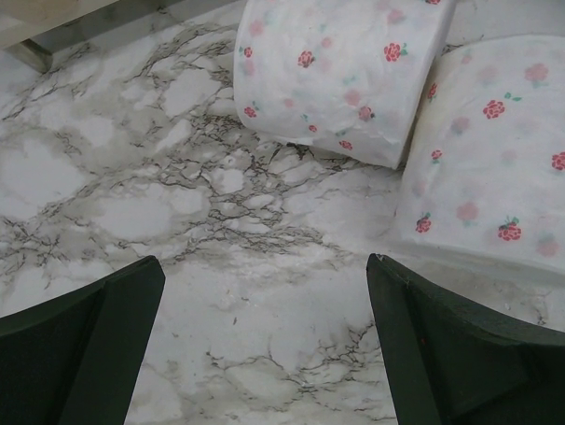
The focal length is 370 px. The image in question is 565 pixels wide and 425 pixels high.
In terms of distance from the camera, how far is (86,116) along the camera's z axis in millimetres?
364

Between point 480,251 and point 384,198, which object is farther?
point 384,198

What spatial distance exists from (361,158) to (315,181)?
0.060 metres

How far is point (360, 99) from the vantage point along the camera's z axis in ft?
0.682

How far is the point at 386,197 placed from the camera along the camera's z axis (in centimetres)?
28.4

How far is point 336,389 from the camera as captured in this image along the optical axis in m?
0.272

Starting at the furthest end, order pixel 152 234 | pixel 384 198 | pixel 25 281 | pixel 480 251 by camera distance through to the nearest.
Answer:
pixel 25 281 > pixel 152 234 > pixel 384 198 > pixel 480 251

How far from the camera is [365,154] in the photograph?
0.237 m

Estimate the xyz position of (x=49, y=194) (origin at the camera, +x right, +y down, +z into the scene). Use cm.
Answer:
(-23.2, -1.8, 36.1)

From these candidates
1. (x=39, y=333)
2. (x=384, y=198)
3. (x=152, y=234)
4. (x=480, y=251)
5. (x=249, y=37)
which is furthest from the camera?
(x=152, y=234)

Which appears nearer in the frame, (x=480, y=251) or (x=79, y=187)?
(x=480, y=251)

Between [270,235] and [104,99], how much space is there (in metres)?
0.221

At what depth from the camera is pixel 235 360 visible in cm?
29.3

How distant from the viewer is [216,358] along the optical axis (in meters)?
0.297

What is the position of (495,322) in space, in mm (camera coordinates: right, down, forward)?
(46, 24, 78)

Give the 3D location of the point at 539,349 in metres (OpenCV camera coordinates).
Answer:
(0.037, 0.020, 0.052)

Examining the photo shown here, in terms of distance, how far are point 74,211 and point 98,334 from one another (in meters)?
0.299

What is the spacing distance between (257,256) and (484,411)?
0.241 m

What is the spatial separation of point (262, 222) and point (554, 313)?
219 mm

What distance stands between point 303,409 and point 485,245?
18.8cm

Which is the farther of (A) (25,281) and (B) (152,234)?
(A) (25,281)

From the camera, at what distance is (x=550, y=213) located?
0.166 meters

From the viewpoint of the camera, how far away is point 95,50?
0.373 m
